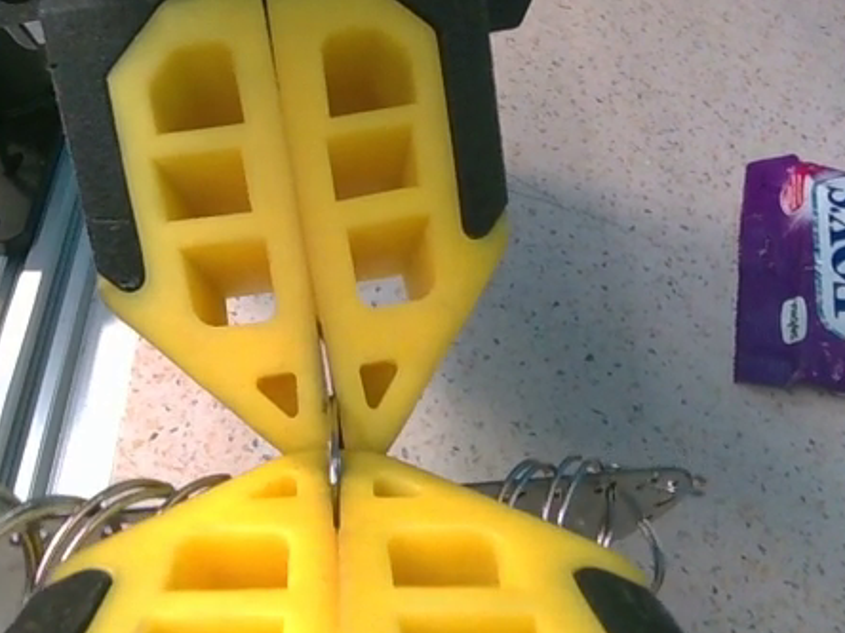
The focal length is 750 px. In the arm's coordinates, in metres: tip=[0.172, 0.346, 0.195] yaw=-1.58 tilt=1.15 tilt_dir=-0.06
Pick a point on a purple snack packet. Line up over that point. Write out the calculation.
Purple snack packet: at (838, 301)
Going straight down, the gripper lands: below the image
Offset right in the image ≈ 0.230 m
Offset up in the image ≈ 0.138 m
Image right, in the arm's axes = (cos(yaw), sin(yaw)) = (cos(-1.58), sin(-1.58)) = (-0.009, -1.000)
Image up, in the arm's axes = (-sin(yaw), cos(yaw)) = (1.000, -0.009)
Move = offset right × image right + offset up × image up = 0.230 × (-0.009, -1.000) + 0.138 × (1.000, -0.009) = (0.136, -0.231) m
New position = tip + move = (0.172, 0.346) + (0.136, -0.231) = (0.308, 0.115) m
Distance to move = √(0.136² + (-0.231)²) = 0.268 m
Already lined up (within 0.02 m)? 0.268 ≥ 0.02, so no
